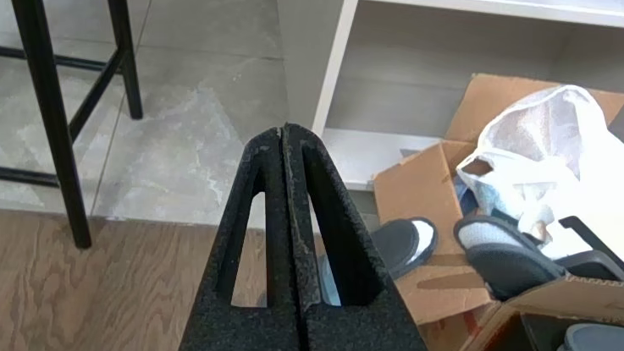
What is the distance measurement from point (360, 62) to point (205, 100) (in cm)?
35.7

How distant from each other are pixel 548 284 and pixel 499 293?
3.45 inches

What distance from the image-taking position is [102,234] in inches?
35.30

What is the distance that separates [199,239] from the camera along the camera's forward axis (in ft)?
3.060

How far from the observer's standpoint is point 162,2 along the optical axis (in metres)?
1.540

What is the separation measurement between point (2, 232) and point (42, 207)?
8.1 centimetres

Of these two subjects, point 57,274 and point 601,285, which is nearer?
point 601,285

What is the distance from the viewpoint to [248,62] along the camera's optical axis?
1392mm

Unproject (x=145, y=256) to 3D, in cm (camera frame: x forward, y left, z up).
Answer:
(88.2, 28.0, -13.5)

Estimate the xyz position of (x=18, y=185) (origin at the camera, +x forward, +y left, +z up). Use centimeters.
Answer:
(93.4, 53.8, -1.9)

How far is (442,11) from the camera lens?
1133 mm

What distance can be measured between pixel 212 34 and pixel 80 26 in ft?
1.152

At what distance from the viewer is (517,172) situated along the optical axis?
80.8 centimetres

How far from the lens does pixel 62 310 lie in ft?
2.557

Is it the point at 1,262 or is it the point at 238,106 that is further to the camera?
the point at 238,106

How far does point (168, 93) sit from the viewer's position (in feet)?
4.033

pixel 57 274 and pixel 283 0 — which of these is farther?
pixel 283 0

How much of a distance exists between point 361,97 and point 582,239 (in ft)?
1.749

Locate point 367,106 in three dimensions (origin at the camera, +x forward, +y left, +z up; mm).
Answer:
(1131, -106, 140)

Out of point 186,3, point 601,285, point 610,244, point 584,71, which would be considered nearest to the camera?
point 601,285

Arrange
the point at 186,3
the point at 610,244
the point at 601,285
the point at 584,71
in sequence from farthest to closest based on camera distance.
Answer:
the point at 186,3 → the point at 584,71 → the point at 610,244 → the point at 601,285

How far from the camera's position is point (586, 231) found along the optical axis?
738mm

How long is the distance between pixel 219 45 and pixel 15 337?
36.12 inches
